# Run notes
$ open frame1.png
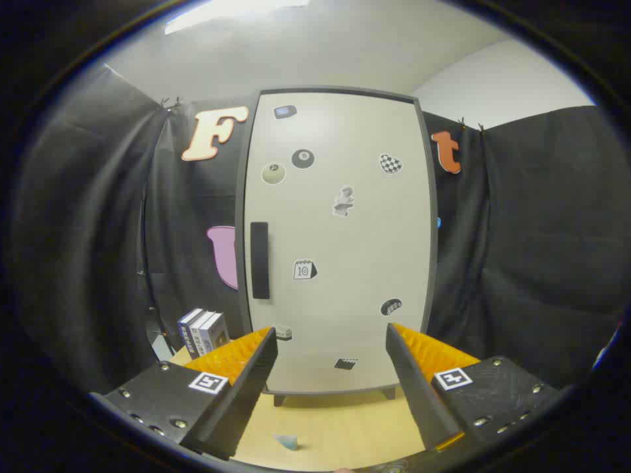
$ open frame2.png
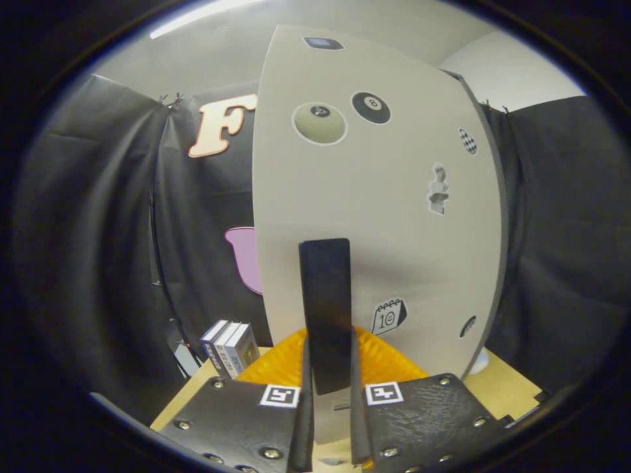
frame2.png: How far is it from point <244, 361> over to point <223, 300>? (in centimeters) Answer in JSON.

{"result_cm": 30.3}

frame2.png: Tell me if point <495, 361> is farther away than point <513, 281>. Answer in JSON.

{"result": false}

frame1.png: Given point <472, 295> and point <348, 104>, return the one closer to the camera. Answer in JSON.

{"result": "point <348, 104>"}

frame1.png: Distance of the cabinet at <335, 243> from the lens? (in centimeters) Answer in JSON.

{"result_cm": 37.5}

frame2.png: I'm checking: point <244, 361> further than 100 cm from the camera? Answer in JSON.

{"result": false}

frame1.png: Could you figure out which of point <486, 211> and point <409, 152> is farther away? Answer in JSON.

{"result": "point <486, 211>"}

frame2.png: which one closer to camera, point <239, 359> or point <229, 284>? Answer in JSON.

{"result": "point <239, 359>"}

